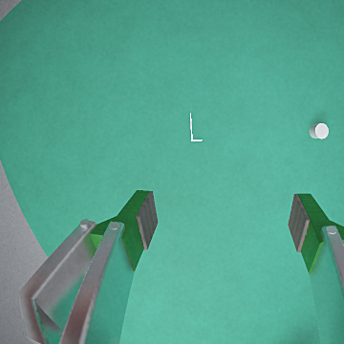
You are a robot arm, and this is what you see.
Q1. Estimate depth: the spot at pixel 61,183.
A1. Looks like 35.7 cm.

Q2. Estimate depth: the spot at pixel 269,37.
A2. Looks like 27.6 cm.

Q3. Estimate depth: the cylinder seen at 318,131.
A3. Looks like 26.6 cm.

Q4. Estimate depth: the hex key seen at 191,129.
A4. Looks like 31.1 cm.

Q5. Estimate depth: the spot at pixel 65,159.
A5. Looks like 35.0 cm.

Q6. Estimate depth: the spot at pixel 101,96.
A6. Looks like 32.7 cm.

